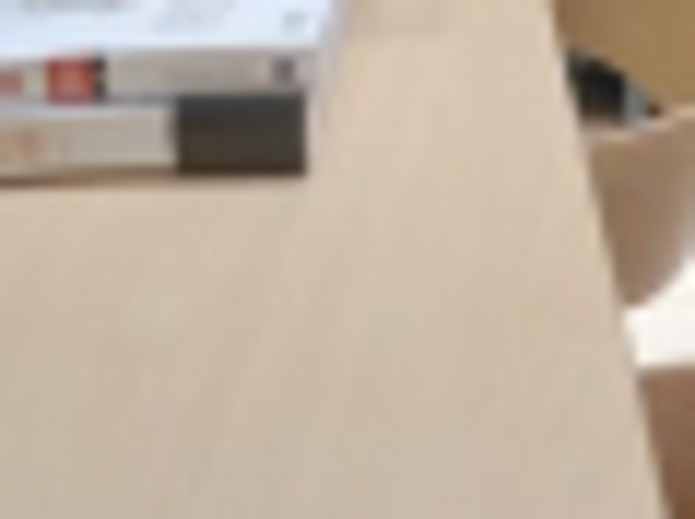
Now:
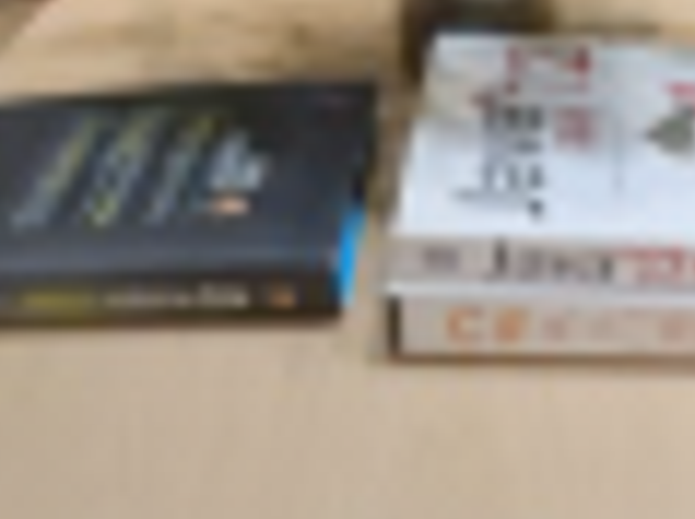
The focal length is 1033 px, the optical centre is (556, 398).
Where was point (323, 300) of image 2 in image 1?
out of view
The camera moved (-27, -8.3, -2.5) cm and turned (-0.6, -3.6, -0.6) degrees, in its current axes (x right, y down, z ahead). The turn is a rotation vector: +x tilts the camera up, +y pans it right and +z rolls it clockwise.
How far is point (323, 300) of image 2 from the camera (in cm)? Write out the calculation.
Match in image 1: out of view, so can't triangulate
Depth by eye ≈ 42.4 cm
